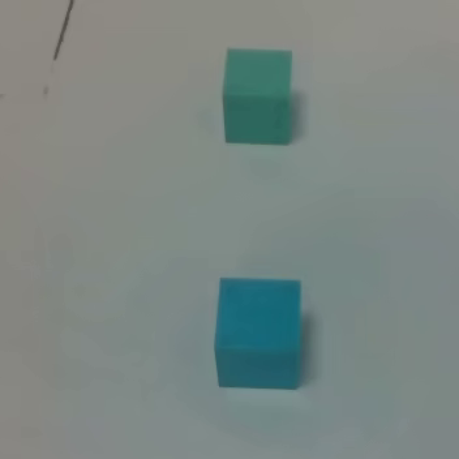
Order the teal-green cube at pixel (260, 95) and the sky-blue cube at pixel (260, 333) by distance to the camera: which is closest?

The sky-blue cube is nearer the lens.

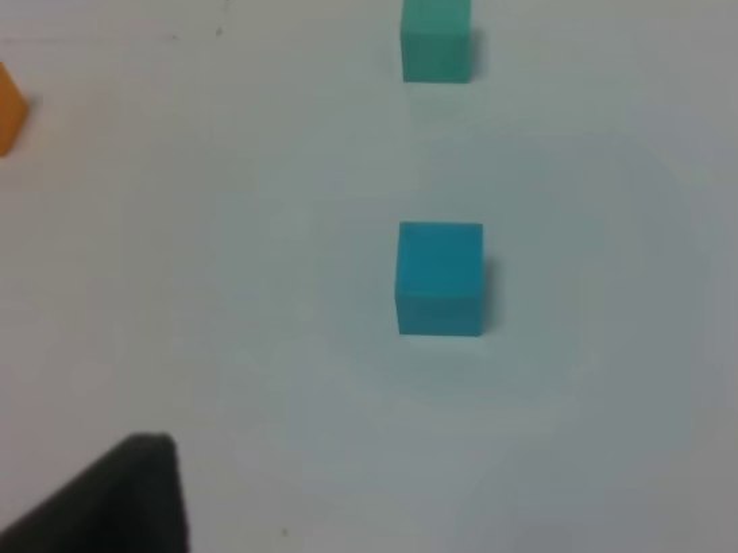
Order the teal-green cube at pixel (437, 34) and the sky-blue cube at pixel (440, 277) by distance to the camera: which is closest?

The sky-blue cube is nearer the lens.

